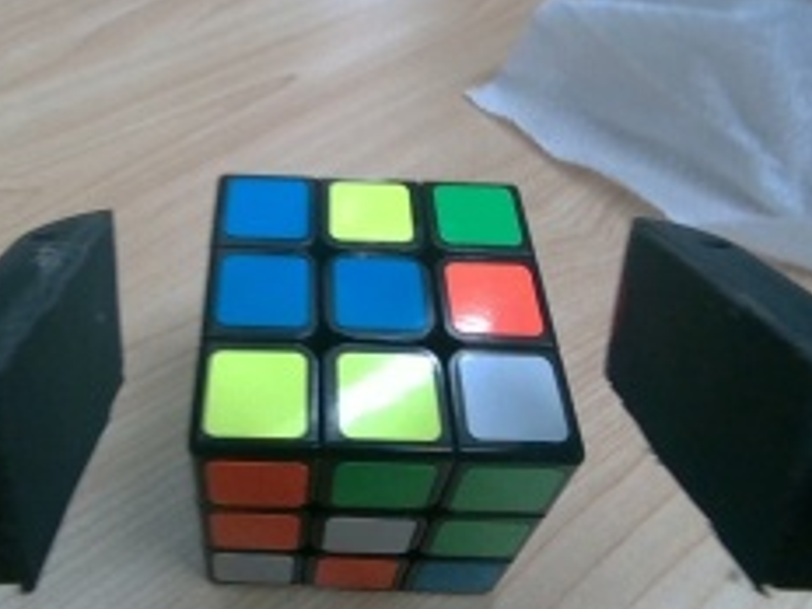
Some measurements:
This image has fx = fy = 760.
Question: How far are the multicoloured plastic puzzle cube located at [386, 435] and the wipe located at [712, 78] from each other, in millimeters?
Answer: 166mm

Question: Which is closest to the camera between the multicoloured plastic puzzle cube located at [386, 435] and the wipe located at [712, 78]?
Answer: The multicoloured plastic puzzle cube

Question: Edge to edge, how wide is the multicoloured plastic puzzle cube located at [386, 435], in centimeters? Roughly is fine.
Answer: 5cm

